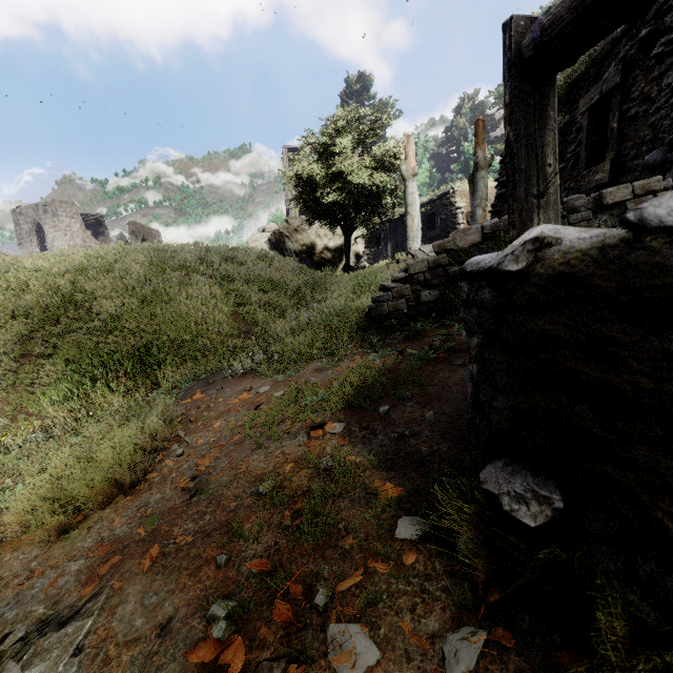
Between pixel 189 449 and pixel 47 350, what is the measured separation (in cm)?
505

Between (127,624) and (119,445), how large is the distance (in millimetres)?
1448

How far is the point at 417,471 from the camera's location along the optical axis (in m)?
1.50

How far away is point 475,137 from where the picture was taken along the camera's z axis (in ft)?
16.2

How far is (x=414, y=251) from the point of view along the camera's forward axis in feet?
40.8

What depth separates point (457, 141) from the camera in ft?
117

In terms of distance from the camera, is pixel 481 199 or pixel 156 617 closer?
pixel 156 617

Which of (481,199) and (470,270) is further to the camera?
(481,199)

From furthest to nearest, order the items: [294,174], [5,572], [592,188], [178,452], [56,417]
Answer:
[294,174] > [592,188] > [56,417] > [178,452] > [5,572]

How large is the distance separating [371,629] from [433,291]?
3246 mm

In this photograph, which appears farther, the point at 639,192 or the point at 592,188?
the point at 592,188

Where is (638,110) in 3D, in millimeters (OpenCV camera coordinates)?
(3494, -2607, 3889)

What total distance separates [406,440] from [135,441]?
1.89m

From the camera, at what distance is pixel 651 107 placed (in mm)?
3648

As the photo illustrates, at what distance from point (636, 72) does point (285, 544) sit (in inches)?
235

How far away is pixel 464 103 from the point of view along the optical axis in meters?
33.7

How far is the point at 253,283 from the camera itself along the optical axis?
780cm

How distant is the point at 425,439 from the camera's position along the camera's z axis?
5.61ft

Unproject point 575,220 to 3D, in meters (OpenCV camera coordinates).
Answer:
(2.26, -1.10, 3.18)

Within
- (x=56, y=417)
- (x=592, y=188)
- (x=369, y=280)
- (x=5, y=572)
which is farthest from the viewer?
(x=369, y=280)

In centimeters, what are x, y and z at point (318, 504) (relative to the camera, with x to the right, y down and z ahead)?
(-8, 70, 141)

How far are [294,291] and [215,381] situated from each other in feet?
15.0

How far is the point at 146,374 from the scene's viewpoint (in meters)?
4.73
